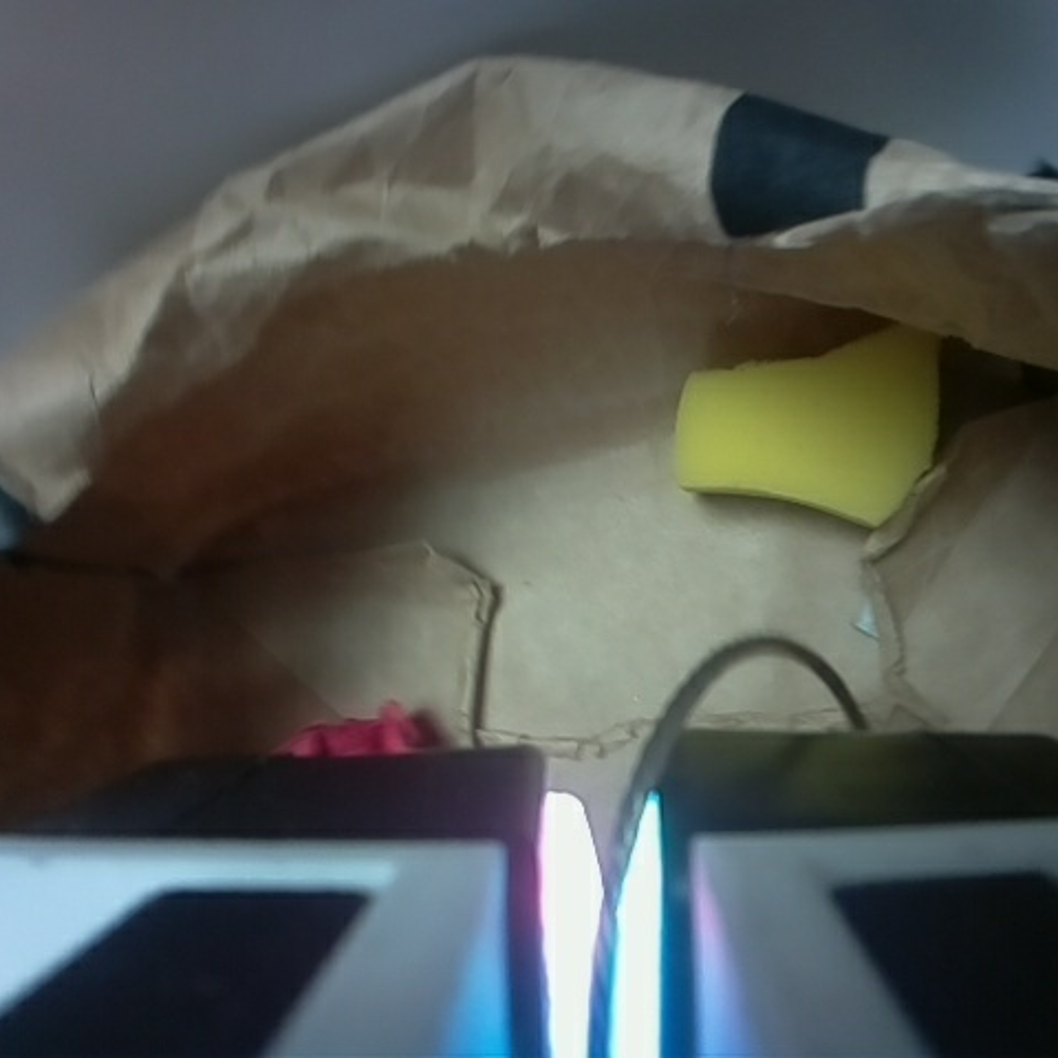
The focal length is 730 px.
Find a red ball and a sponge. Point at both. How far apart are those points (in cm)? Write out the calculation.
Red ball: at (366, 730), depth ≈ 16.1 cm
Sponge: at (812, 424), depth ≈ 14.9 cm
Gap across the image ≈ 11.6 cm
Depth gap = 16.1 - 14.9 = 1.2 cm
Distance = sqrt(gap across the image^2 + depth gap^2) = sqrt(11.6^2 + 1.2^2) = 11.7 cm
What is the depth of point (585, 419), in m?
0.19
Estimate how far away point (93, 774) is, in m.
0.18
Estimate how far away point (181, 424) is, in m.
0.15
